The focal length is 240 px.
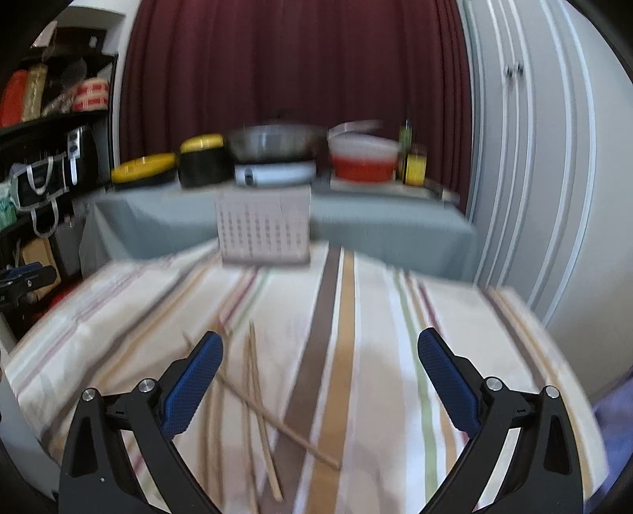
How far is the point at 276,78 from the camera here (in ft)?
2.659

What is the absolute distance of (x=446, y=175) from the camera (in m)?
0.789

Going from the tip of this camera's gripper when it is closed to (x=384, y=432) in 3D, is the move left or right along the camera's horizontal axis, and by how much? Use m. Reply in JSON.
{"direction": "right", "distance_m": 0.061}

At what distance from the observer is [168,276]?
441 millimetres

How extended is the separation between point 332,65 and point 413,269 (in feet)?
2.987

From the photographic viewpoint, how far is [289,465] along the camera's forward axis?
0.159m

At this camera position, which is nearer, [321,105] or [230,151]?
[230,151]

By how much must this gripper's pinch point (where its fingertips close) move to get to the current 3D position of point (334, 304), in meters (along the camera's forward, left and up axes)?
(0.253, -0.021, -0.023)

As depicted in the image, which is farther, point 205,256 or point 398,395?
point 205,256

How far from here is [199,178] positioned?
0.687m

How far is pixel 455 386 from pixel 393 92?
3.659ft

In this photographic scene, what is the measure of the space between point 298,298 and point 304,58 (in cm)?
102.6

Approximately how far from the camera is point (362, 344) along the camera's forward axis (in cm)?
30.2

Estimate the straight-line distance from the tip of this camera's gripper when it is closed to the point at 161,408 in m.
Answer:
0.091

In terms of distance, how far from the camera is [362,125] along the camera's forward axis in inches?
27.83

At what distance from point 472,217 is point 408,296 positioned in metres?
0.753

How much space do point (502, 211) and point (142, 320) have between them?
40.57 inches

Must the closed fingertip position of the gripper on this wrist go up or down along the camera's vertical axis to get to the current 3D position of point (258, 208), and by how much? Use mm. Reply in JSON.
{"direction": "up", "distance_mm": 141}

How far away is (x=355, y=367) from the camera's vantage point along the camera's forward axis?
267 millimetres

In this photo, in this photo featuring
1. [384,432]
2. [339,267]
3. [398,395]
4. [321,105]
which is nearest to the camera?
[384,432]

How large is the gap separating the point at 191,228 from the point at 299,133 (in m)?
0.388

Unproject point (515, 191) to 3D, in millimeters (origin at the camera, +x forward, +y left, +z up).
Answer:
(568, -633, 245)

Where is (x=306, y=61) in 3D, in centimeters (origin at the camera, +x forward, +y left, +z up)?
(77.2, 5.9, 88.9)

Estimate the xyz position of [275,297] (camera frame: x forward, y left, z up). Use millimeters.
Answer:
(393, 74, -52)

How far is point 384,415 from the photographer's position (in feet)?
0.679

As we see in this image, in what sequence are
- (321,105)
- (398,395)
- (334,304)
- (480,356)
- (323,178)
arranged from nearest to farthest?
(398,395) < (480,356) < (334,304) < (323,178) < (321,105)

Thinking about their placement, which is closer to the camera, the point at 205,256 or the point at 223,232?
the point at 223,232
